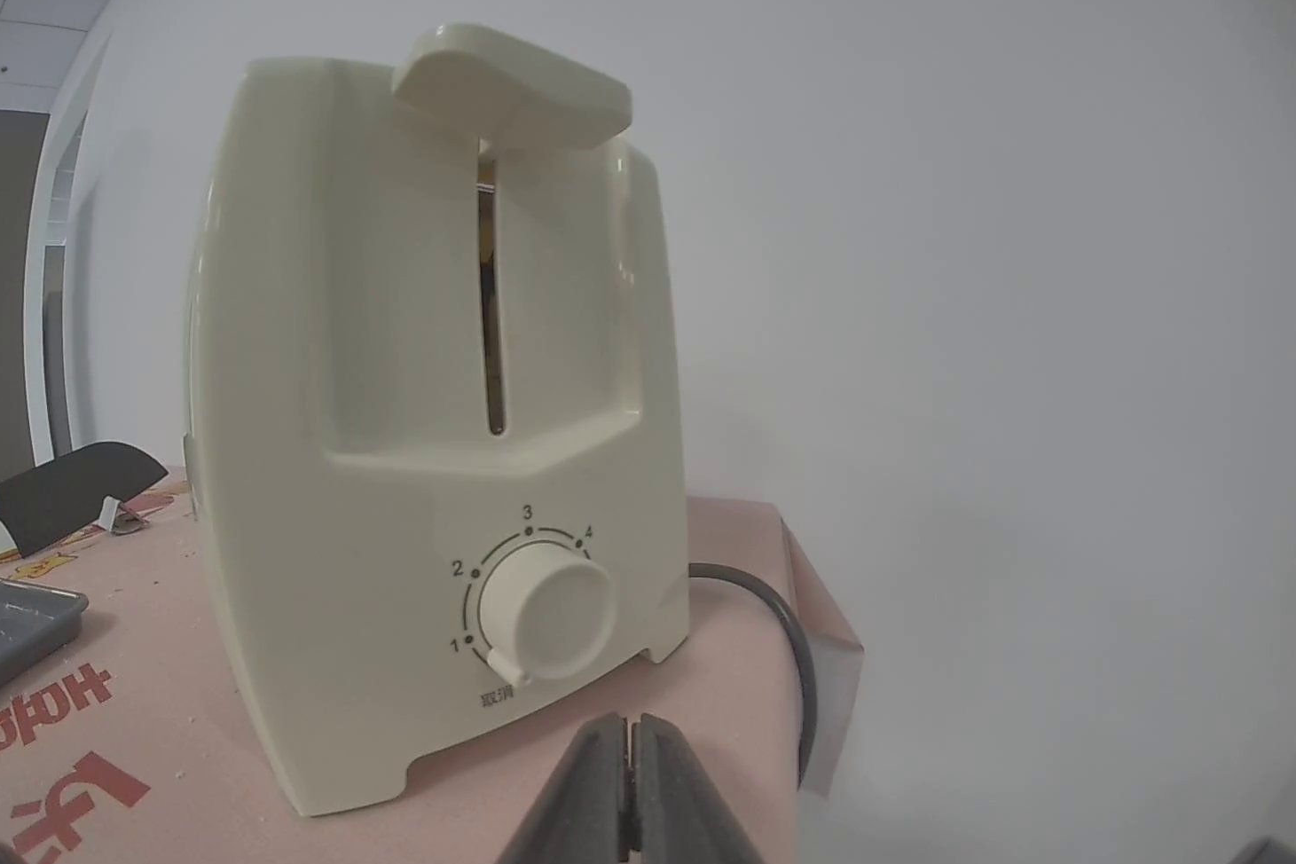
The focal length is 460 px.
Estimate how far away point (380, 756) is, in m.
0.083
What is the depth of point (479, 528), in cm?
9.3
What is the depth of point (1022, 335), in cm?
24.6
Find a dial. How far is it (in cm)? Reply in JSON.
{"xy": [541, 613], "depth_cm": 9.2}
